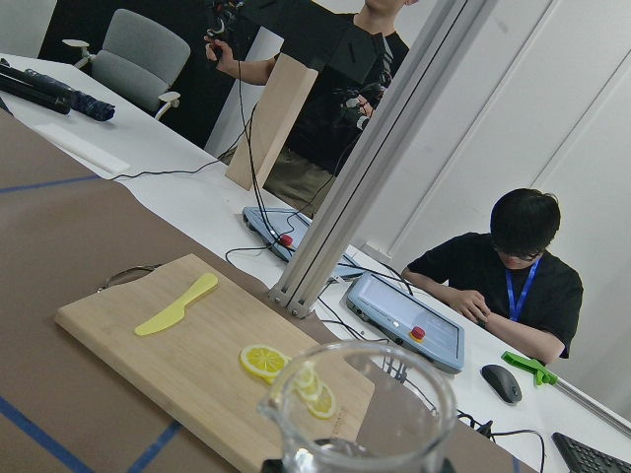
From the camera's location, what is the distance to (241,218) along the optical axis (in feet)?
3.858

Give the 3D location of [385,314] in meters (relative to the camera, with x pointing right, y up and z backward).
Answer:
(0.154, -0.181, -1.030)

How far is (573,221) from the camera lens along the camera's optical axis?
2.315 m

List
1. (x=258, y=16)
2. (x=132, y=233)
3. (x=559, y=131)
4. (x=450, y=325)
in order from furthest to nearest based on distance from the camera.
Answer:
(x=559, y=131) > (x=258, y=16) > (x=450, y=325) > (x=132, y=233)

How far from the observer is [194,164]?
52.95 inches

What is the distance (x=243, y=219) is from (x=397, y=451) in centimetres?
96.5

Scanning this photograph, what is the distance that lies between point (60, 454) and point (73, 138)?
2.981 feet

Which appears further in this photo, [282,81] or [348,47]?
[282,81]

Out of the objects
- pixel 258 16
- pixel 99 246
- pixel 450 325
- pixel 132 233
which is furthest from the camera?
pixel 258 16

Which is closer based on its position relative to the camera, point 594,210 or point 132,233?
point 132,233

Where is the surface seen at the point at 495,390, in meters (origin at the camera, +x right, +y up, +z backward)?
(0.409, -0.357, -1.043)

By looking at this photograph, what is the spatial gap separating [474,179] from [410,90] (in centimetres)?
196.5

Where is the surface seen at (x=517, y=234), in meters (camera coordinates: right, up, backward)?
(0.618, 0.003, -1.405)

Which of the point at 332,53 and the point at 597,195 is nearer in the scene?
the point at 332,53

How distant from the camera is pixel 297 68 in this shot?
4.092 feet

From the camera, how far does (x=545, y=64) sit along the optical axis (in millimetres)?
2181

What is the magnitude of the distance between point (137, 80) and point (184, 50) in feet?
1.006

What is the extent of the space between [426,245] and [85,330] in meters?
2.266

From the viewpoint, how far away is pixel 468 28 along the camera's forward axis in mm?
545

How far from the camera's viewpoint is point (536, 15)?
213.4 centimetres

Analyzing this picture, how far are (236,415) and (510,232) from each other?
1.189 m

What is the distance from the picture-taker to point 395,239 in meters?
2.594

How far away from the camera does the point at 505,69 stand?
223.1 centimetres
